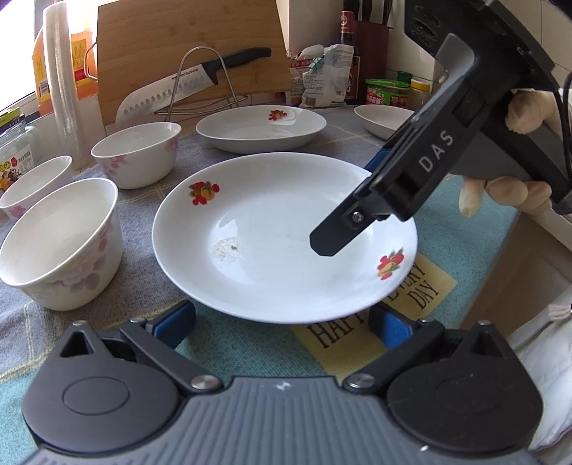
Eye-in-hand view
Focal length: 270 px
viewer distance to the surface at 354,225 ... 12.1 centimeters.
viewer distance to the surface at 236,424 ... 4.6 centimeters.
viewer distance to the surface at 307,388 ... 5.8 centimeters.
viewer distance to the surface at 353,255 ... 17.9 centimeters.
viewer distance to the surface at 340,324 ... 14.5 centimeters.
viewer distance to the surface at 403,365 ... 6.6 centimeters.
